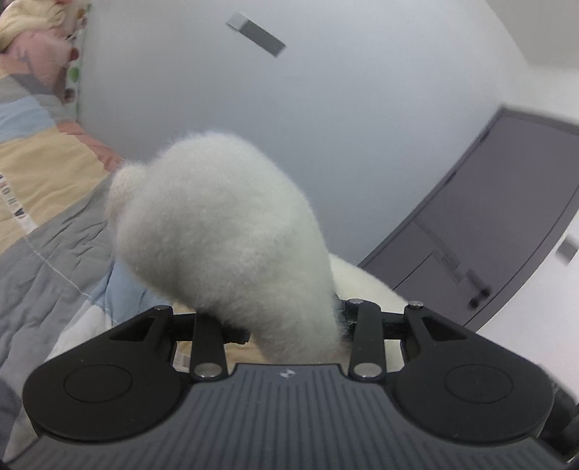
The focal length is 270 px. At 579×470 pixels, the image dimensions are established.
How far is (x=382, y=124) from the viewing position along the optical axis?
57.87 inches

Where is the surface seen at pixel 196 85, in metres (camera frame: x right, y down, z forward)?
(-0.519, -0.784, 1.313)

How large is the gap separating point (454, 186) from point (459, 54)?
2.990ft

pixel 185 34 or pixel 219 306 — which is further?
pixel 185 34

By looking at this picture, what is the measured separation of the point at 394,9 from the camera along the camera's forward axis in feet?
3.751

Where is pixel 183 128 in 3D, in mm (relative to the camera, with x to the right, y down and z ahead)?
(-608, -557, 1415)

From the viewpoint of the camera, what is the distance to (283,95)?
1.378 metres

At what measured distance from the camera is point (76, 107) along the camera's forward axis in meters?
1.267

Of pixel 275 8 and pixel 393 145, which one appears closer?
pixel 275 8

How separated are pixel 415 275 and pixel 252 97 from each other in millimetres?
1339

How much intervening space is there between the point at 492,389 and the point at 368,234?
1.810m

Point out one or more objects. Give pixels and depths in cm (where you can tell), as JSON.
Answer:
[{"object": "fluffy white garment", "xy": [217, 223], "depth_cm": 8.6}, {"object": "patchwork quilt", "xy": [43, 162]}]

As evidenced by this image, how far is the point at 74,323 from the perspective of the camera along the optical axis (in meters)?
0.252

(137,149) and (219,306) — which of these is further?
(137,149)

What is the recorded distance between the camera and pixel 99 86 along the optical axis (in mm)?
1239

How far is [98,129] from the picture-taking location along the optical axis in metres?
1.366

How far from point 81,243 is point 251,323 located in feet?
1.393

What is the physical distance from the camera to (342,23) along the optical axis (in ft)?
3.932
